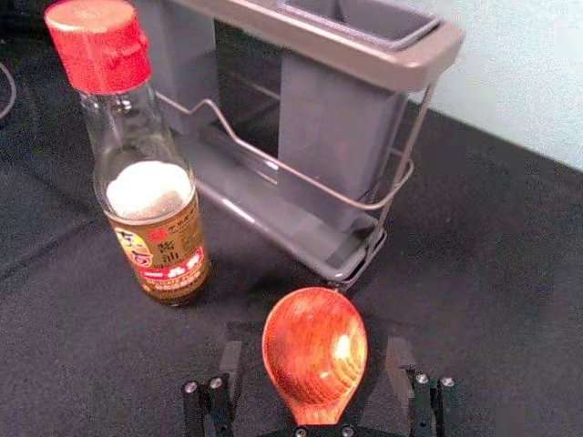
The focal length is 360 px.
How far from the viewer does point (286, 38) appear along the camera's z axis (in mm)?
161

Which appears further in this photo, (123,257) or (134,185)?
(123,257)

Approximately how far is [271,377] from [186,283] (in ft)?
0.24

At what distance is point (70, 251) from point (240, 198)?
12.8 cm

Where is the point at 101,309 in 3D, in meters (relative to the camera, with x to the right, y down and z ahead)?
(-0.120, 0.058, 0.227)

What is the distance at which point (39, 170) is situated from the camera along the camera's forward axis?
0.996 ft

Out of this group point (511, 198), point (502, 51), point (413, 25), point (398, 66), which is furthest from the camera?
point (502, 51)

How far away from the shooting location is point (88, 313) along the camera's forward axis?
8.84 inches

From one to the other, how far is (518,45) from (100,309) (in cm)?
51.1

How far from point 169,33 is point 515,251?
30.6 cm

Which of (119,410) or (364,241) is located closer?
(119,410)

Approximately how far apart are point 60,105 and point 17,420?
302mm

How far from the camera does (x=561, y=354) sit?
0.777 ft

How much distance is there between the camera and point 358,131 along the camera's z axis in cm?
17.6

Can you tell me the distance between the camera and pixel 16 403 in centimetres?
19.0

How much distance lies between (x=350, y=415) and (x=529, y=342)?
0.14 m

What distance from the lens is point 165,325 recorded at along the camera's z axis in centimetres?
22.4

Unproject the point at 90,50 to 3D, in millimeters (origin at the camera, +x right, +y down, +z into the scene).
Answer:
(-65, -55, 115)

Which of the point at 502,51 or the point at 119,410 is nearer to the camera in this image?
the point at 119,410

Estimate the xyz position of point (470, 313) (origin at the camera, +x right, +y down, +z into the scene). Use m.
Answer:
(0.126, 0.066, 0.250)

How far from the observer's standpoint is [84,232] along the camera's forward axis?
26.5 centimetres

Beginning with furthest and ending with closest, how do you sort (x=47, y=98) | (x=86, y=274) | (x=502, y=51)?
(x=502, y=51), (x=47, y=98), (x=86, y=274)

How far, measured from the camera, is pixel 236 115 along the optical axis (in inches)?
14.92
